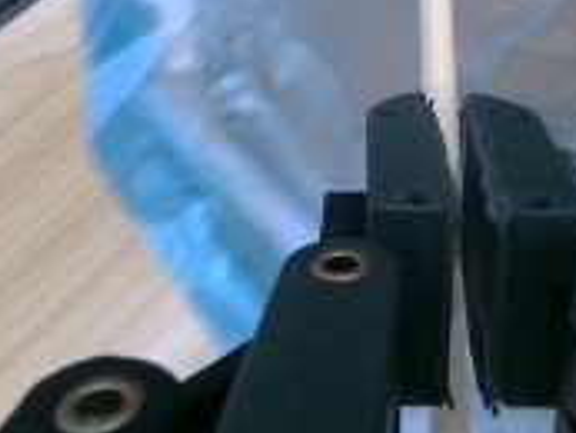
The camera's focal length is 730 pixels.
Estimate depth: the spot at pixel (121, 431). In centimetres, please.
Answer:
6.2 centimetres
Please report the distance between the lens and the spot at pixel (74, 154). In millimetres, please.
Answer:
455 millimetres
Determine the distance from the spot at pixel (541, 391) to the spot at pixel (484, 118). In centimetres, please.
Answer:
3.8 centimetres
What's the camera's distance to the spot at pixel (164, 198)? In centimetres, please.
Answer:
16.1 centimetres
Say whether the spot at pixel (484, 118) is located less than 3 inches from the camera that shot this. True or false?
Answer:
false
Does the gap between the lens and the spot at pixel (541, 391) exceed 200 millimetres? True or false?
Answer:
false
